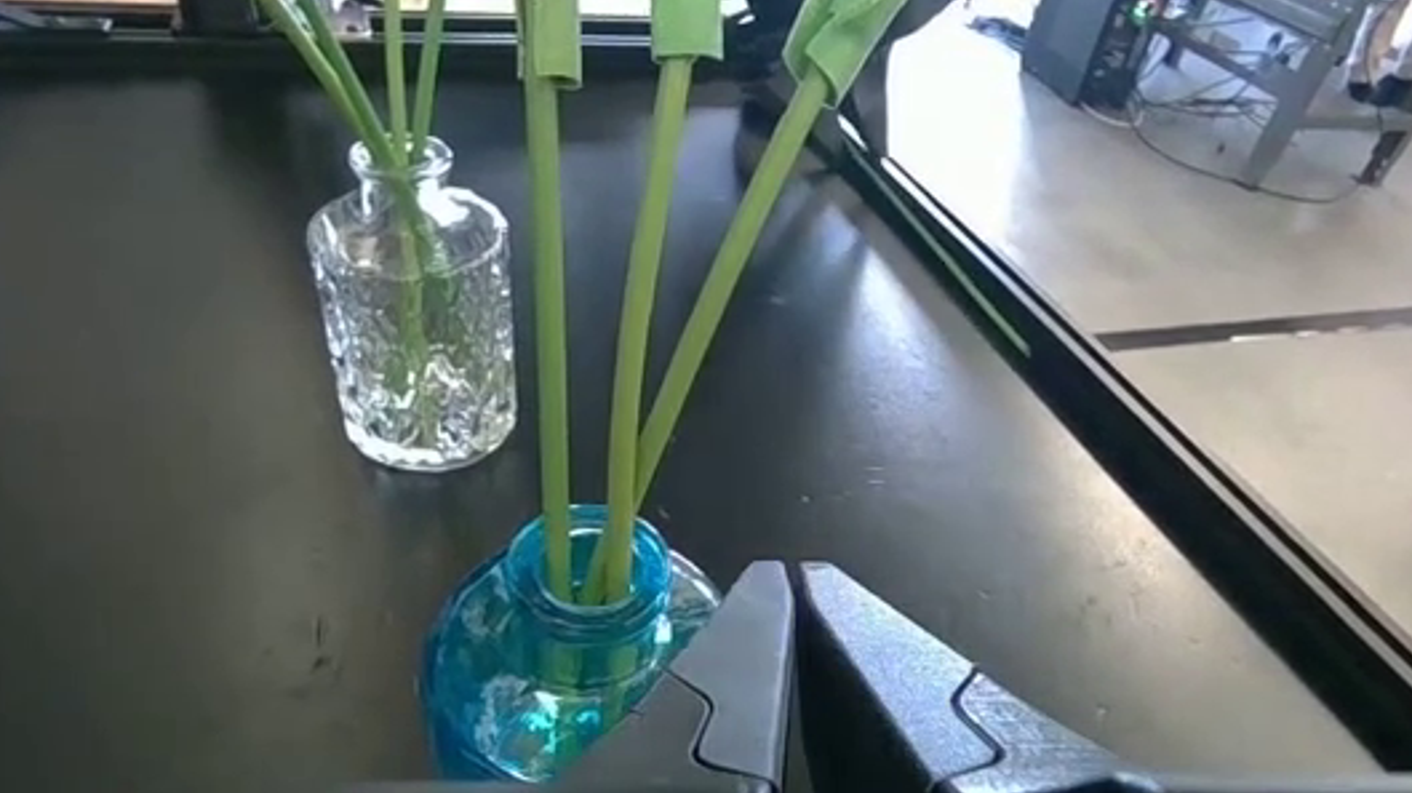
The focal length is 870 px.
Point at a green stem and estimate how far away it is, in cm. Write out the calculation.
Position in the image: (673, 68)
Opposite edges: (605, 599), (677, 59)
Size in the image = √((677 − 605)² + (599 − 59)²) = 545 px
Physical size ≈ 9.0 cm
Depth = focal length × physical size / size in the image = 870 × 9.0 / 545 = 14.4 cm
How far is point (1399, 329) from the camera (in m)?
2.208
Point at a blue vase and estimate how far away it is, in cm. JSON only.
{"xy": [545, 666], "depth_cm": 15.4}
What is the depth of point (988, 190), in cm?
248.4
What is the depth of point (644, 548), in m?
0.163
